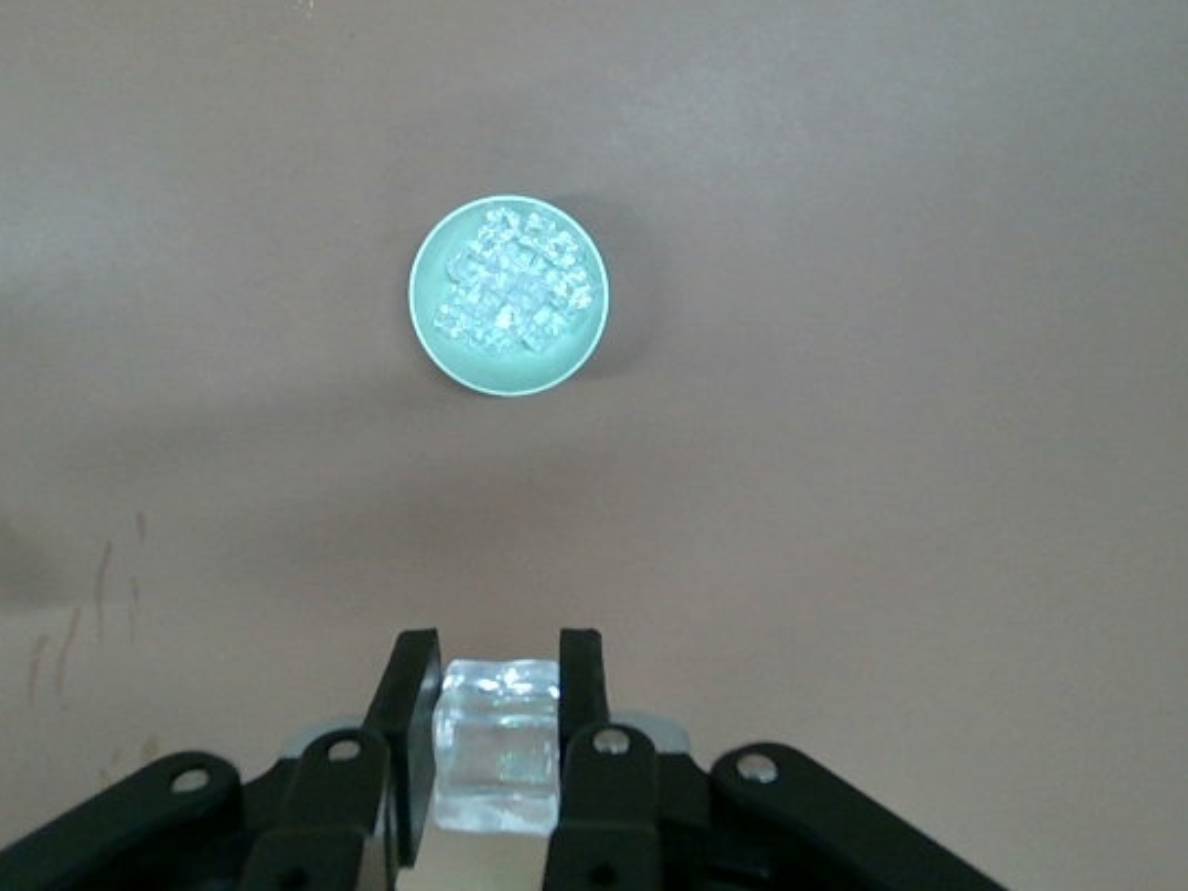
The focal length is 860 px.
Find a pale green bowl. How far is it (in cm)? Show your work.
Location: (516, 371)
Edge pixels: (508, 197), (508, 395)
Apparent size = 395 − 197 = 198 px
Physical size ≈ 13.5 cm
Depth = focal length × physical size ÷ apparent size = 860 × 13.5 ÷ 198 = 58.6 cm
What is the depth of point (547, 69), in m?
0.592
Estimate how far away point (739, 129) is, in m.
0.589
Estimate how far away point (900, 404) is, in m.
0.613
